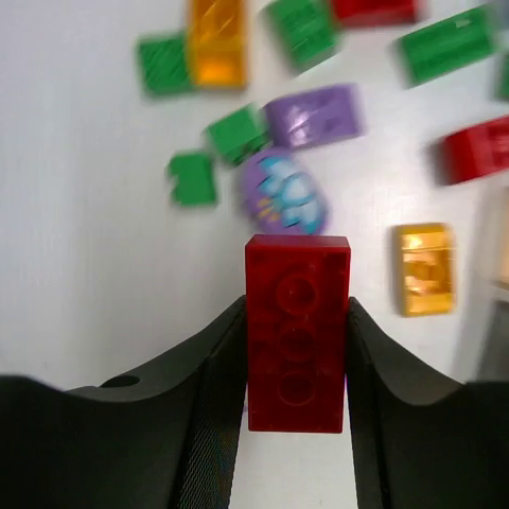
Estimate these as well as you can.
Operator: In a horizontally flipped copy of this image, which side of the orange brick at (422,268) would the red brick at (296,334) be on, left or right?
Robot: right
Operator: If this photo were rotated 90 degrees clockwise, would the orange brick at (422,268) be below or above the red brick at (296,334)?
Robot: below
